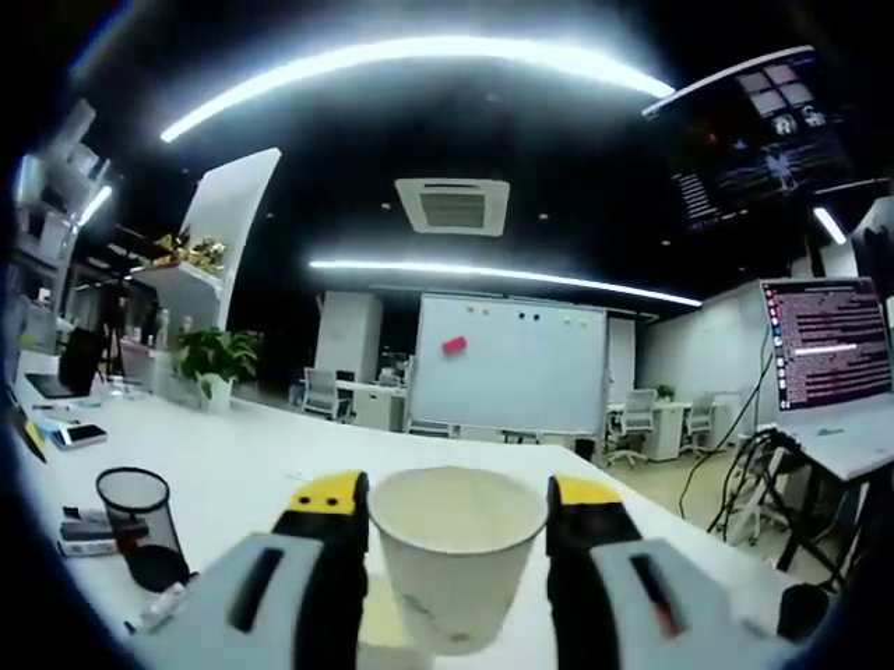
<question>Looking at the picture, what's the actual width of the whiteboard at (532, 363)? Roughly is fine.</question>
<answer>59 cm</answer>
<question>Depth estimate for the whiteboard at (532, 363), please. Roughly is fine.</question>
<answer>129 cm</answer>
